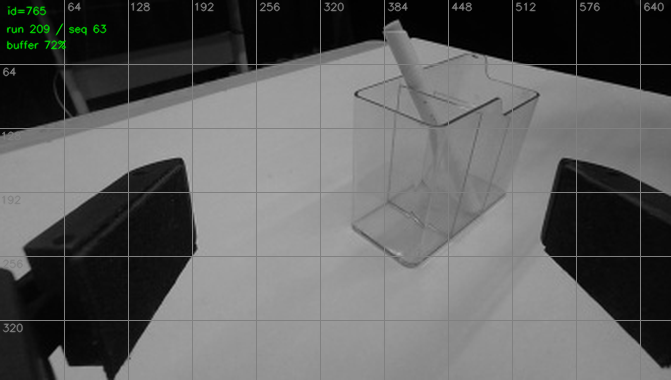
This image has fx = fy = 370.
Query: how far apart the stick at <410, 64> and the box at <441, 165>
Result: Measured in 3D, the distance from the stick at <410, 64> to the box at <441, 165> is 76 millimetres.
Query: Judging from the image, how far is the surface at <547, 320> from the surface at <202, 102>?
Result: The surface at <547, 320> and the surface at <202, 102> sit about 425 millimetres from each other.
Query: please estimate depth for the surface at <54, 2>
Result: The depth of the surface at <54, 2> is 1442 millimetres.
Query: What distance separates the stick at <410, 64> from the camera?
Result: The z-distance from the camera to the stick at <410, 64> is 236 millimetres.
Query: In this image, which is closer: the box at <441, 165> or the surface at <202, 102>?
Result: Comparing the box at <441, 165> with the surface at <202, 102>, the nearer to the camera is the box at <441, 165>.
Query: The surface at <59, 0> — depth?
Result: Measured from the camera, the surface at <59, 0> is 1449 millimetres away.
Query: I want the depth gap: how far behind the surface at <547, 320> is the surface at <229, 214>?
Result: The range offset of the surface at <229, 214> beyond the surface at <547, 320> is 83 millimetres.
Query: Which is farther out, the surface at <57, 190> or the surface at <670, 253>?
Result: Of the two, the surface at <57, 190> and the surface at <670, 253>, the farther is the surface at <57, 190>.
